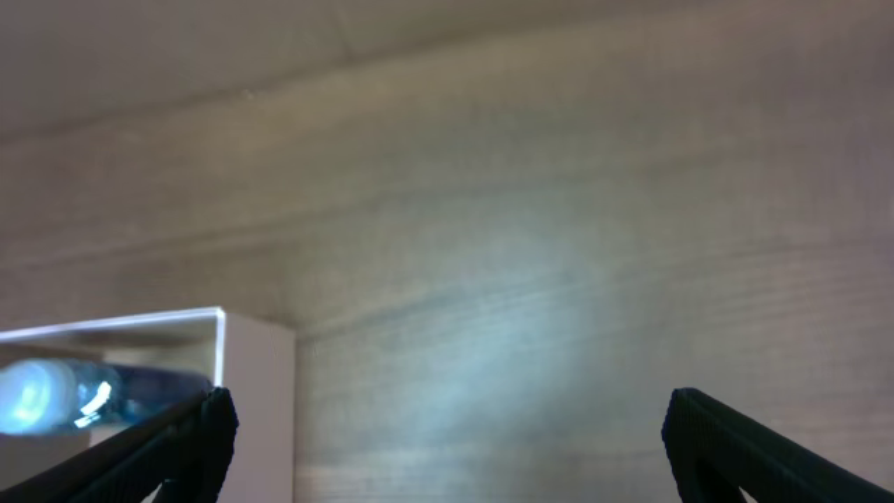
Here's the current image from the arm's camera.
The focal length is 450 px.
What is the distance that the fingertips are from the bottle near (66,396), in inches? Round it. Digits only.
12
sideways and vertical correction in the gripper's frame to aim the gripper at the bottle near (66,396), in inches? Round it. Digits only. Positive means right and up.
[-9, -5]
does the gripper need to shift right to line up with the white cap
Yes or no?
No.
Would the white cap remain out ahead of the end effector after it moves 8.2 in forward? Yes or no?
No.
